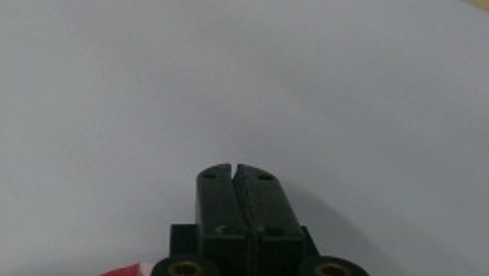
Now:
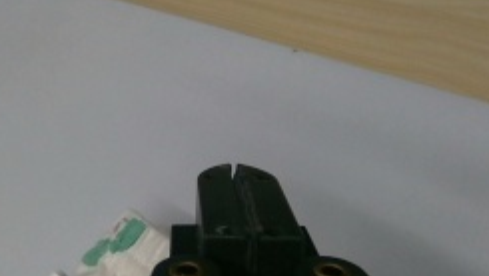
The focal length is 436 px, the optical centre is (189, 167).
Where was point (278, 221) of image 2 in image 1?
on the gripper
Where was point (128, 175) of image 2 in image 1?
out of view
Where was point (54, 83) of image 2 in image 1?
[197, 67]
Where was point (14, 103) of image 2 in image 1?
[115, 92]
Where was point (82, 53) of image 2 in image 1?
[246, 14]
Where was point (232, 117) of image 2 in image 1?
out of view
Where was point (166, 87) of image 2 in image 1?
[446, 138]
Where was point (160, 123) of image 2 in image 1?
[451, 220]
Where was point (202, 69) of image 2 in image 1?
out of view
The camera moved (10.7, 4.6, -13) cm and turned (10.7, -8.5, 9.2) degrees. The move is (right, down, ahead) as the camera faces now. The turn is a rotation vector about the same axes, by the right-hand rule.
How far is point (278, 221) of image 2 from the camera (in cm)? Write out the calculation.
In image 1: it moves with the camera, so can't triangulate
Estimated depth ≈ 8.3 cm
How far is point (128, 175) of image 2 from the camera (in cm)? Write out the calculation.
In image 1: out of view, so can't triangulate
Estimated depth ≈ 21.9 cm
